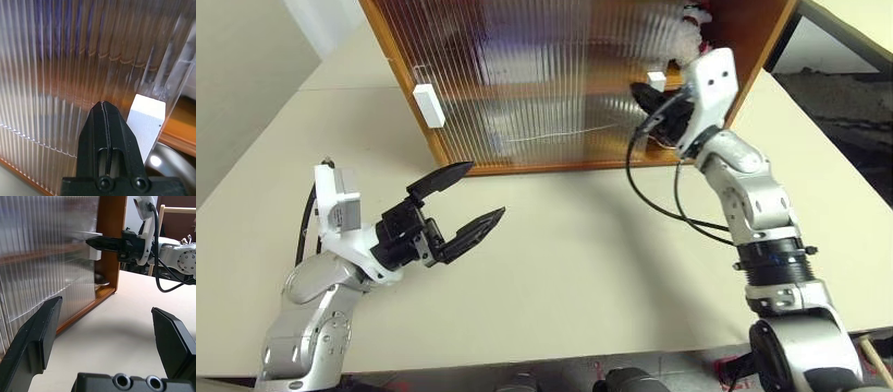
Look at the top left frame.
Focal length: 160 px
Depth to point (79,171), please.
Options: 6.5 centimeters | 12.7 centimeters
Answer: 6.5 centimeters
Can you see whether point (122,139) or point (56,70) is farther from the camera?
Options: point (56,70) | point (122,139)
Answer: point (56,70)
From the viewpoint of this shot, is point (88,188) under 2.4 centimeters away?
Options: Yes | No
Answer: No
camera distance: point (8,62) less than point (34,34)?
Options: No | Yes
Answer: No
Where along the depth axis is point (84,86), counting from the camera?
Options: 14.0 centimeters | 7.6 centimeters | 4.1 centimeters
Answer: 14.0 centimeters
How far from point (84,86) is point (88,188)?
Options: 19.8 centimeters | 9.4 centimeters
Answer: 9.4 centimeters
